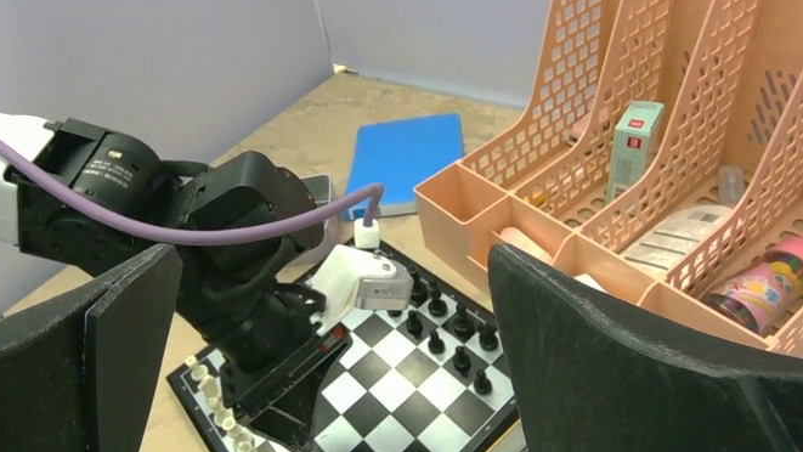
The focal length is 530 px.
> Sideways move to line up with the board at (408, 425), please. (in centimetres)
Around 6 cm right.
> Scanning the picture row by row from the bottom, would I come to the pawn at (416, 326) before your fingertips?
Yes.
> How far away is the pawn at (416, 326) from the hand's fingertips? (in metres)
0.39 m away.
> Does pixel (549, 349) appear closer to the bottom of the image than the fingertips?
Yes.
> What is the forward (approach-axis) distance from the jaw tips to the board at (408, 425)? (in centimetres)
Looks like 5 cm.
